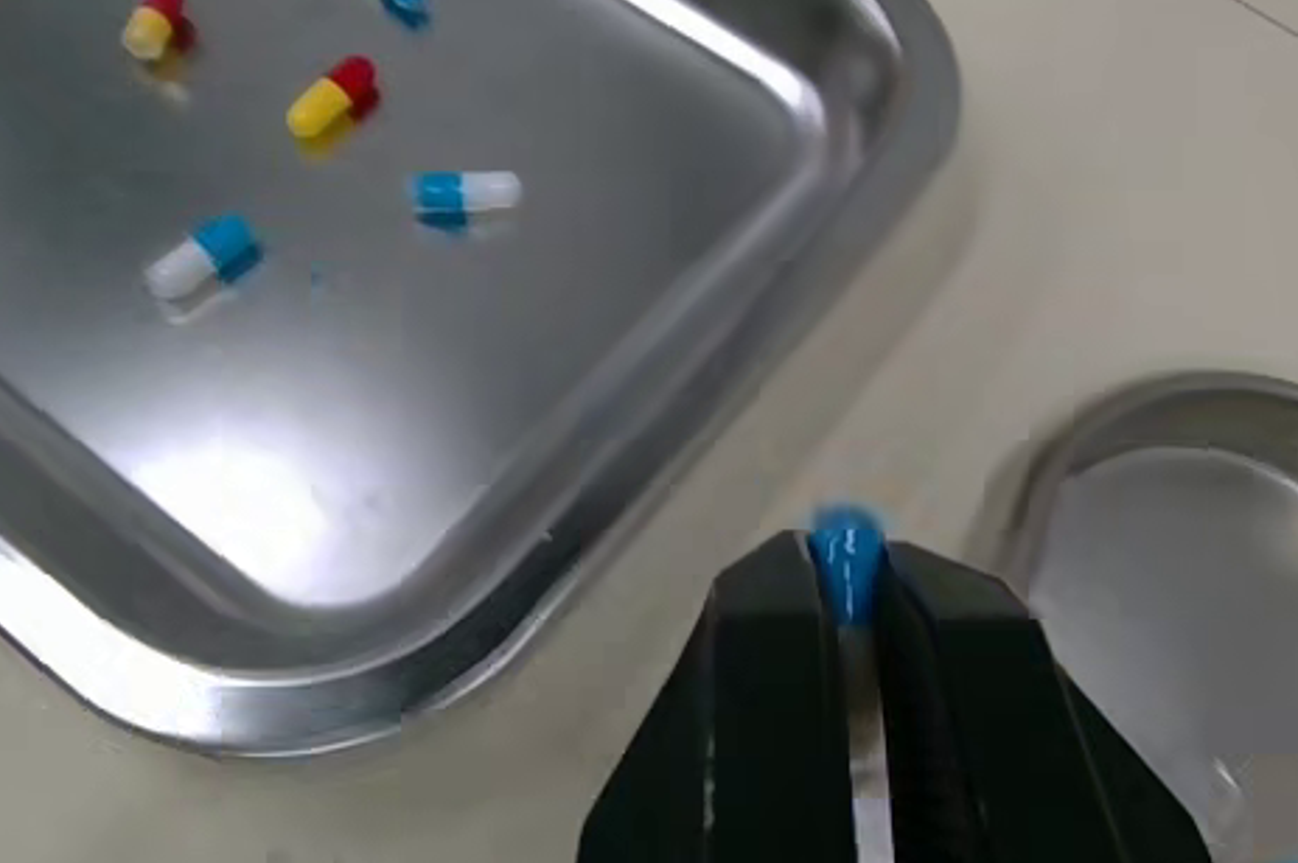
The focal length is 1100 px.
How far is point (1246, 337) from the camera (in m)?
0.23
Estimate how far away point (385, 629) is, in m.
0.17
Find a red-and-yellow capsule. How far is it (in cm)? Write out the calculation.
Pixel: (346, 91)
Opposite edges: (296, 133), (375, 70)
Size in pixels = sqrt((375 - 296)**2 + (133 - 70)**2) = 101 px
Physical size ~ 2.1 cm
Distance = focal length * physical size / size in pixels = 1100 * 2.1 / 101 = 22.9 cm
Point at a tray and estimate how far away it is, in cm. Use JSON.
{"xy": [276, 519], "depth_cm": 19.0}
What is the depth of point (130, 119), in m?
0.22
